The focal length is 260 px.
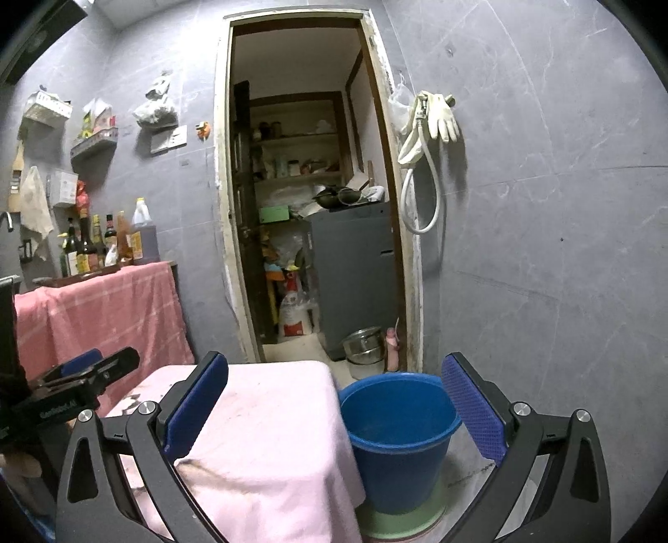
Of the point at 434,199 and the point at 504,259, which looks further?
the point at 434,199

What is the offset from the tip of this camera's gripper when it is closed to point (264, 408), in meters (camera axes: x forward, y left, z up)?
(0.257, 0.115, -0.185)

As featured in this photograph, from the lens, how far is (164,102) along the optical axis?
0.679 m

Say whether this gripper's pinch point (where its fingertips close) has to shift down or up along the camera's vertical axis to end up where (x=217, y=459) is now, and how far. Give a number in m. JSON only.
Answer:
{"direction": "down", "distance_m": 0.210}

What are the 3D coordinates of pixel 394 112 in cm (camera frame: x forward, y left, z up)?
(84.2, -24.9, 65.2)

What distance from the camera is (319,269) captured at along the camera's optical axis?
1.343m

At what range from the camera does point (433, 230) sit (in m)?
0.995

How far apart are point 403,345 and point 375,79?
1.274 metres

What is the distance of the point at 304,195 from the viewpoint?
6.962ft

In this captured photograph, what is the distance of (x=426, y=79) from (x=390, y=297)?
114.3 cm

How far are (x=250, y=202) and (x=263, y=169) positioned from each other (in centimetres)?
54.5

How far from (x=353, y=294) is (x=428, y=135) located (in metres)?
0.893

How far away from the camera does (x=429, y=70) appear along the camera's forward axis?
71.3cm

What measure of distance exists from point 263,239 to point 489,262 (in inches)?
63.60

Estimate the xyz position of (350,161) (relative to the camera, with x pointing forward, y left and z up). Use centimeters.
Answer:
(207.9, -16.3, 102.2)

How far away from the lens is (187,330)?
915 millimetres

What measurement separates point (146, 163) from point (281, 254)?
142.4 cm

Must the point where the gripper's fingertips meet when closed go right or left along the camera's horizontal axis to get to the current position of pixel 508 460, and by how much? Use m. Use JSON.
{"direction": "right", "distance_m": 0.046}

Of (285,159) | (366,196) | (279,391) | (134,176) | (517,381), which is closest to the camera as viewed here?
(279,391)

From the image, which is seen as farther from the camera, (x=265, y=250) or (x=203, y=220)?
(x=265, y=250)

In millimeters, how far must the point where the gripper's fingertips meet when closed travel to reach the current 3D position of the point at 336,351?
1367

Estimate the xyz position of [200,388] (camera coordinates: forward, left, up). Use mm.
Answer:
(81, 49, -42)

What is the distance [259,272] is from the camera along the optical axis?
1731mm

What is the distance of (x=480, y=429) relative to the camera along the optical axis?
68 mm

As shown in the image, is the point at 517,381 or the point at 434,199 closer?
the point at 517,381

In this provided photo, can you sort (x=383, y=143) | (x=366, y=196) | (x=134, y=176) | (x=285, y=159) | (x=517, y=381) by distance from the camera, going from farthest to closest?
(x=285, y=159)
(x=366, y=196)
(x=383, y=143)
(x=134, y=176)
(x=517, y=381)

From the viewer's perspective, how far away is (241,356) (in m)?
0.978
